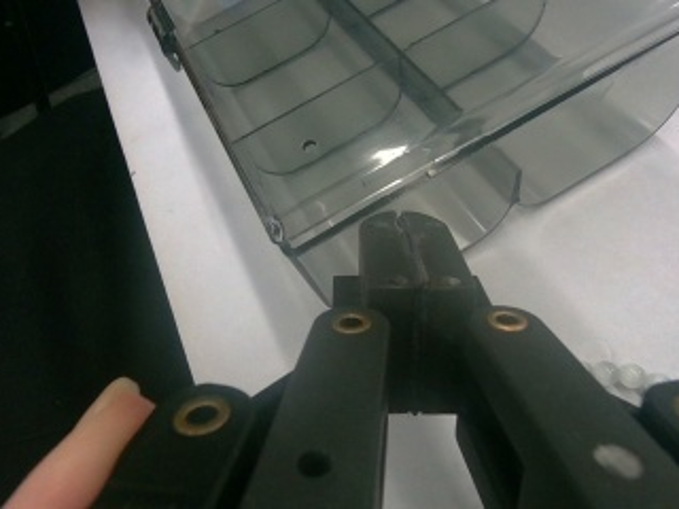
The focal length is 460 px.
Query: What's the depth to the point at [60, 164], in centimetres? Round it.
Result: 30 centimetres
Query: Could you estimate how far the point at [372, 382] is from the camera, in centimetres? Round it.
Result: 6 centimetres
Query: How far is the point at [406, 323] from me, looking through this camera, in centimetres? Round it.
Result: 8 centimetres
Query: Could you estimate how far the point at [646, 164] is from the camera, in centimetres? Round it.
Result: 14 centimetres
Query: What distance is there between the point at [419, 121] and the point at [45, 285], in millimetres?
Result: 206 millimetres
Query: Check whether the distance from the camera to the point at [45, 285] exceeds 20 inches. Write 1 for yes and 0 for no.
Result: 0
